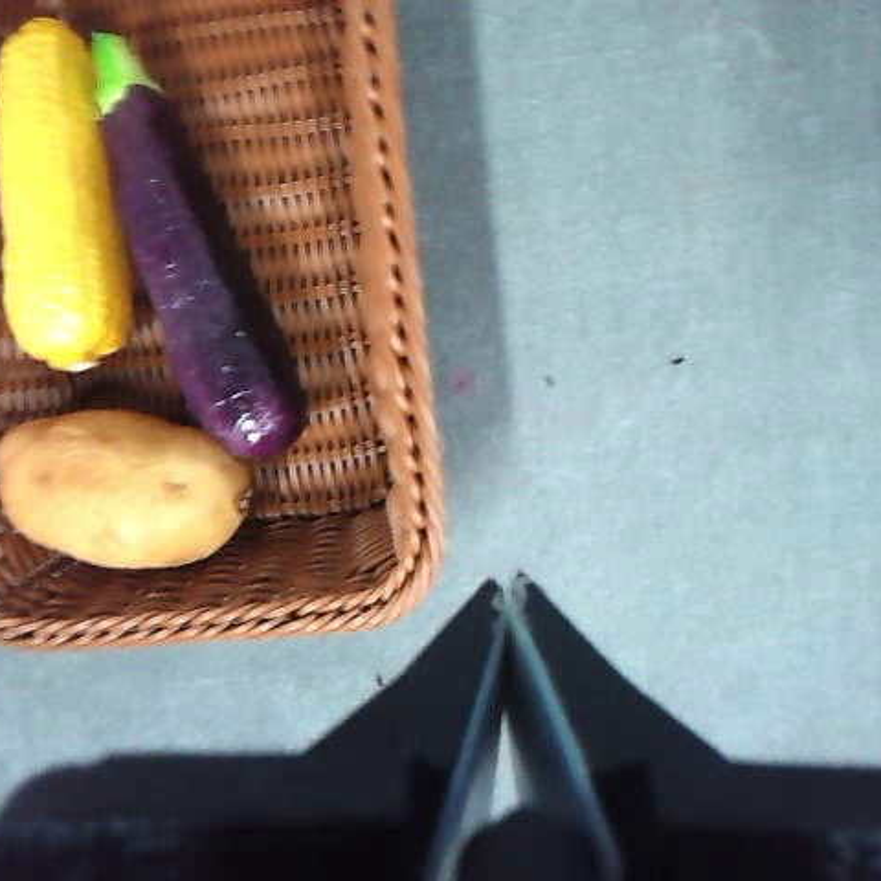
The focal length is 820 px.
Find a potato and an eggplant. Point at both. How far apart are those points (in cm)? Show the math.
Potato: pixel (122, 487), depth ≈ 29.8 cm
Eggplant: pixel (191, 274), depth ≈ 30.1 cm
Offset across the image ≈ 8.1 cm
Depth offset = 30.1 - 29.8 = 0.3 cm
Straight-line distance = √(offset across the image² + depth offset²) = √(8.1² + 0.3²) = 8.1 cm
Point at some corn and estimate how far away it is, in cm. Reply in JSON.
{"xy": [55, 193], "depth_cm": 29.9}
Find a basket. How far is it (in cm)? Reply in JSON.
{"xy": [323, 276], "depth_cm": 34.3}
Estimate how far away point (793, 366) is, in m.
0.34
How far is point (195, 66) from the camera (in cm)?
33.6
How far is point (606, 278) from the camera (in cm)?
34.0
